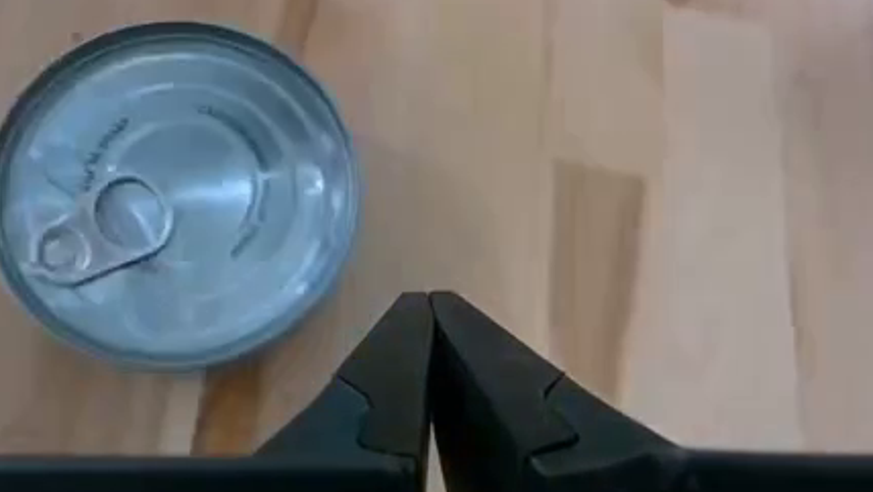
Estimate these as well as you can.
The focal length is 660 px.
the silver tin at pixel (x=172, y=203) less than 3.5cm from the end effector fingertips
no
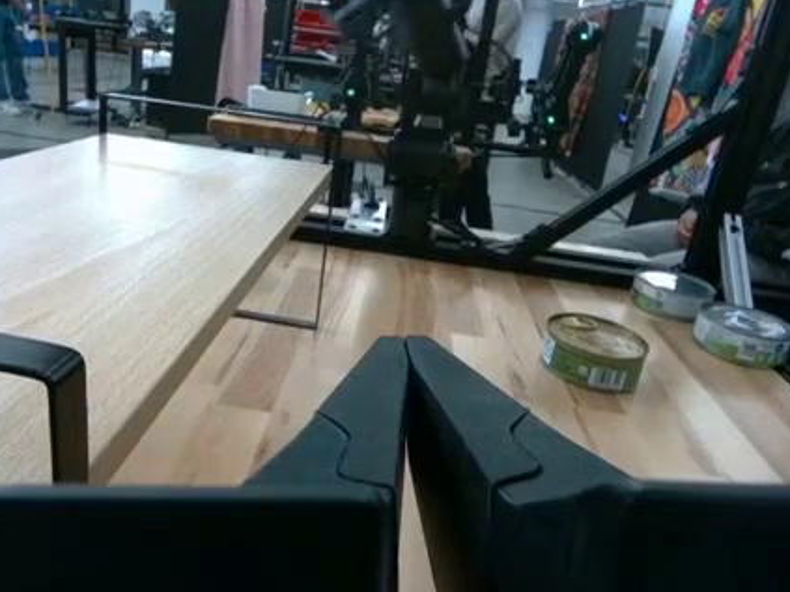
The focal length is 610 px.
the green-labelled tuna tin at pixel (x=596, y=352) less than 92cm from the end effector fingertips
yes
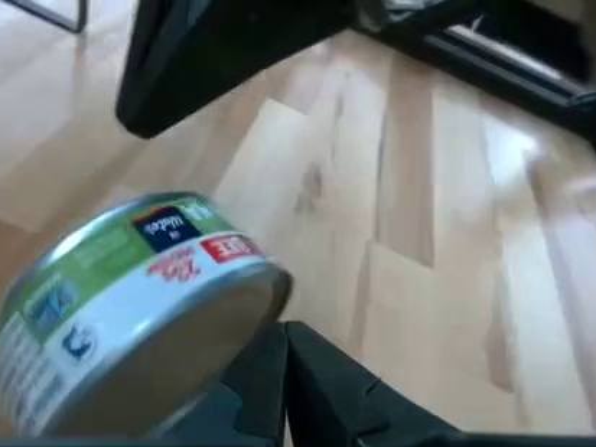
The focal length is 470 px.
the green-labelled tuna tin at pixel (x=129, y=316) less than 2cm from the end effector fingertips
no
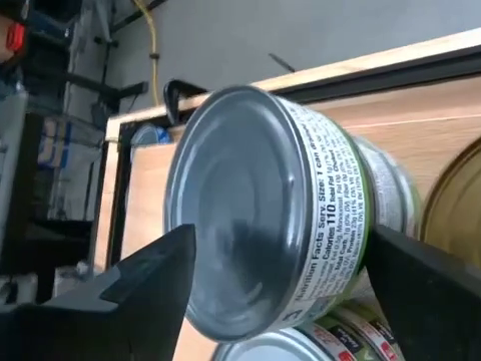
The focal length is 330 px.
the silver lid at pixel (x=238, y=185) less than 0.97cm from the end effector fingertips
no
